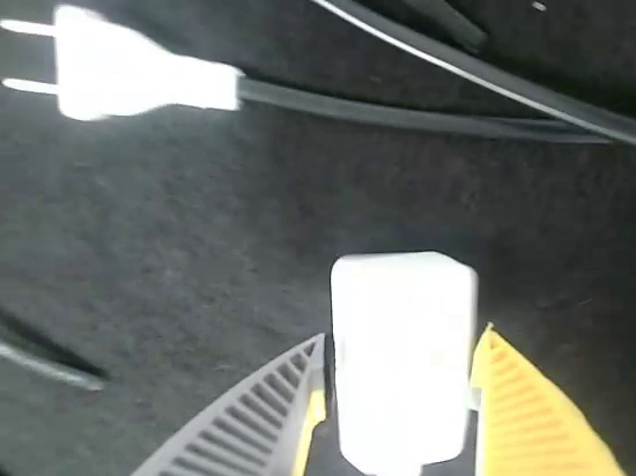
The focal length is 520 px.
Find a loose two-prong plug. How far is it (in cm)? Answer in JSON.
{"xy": [128, 75], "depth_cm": 12.9}
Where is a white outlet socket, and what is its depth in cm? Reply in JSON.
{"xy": [404, 359], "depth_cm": 11.8}
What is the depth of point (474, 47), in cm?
12.3
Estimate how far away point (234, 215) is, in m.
0.142
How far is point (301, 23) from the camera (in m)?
0.127
